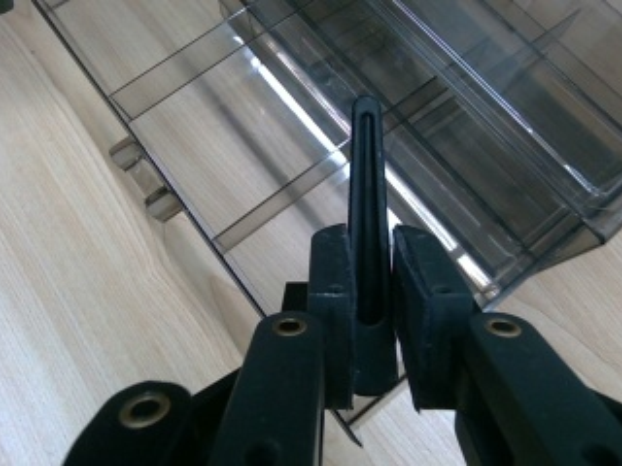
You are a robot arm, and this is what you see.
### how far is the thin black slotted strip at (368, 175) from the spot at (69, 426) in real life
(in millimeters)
189

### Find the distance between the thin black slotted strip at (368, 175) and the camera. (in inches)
4.4

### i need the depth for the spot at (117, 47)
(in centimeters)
27.1

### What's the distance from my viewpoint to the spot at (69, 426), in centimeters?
20.2

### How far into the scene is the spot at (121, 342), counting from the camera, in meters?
0.214

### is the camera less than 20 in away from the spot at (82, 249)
yes

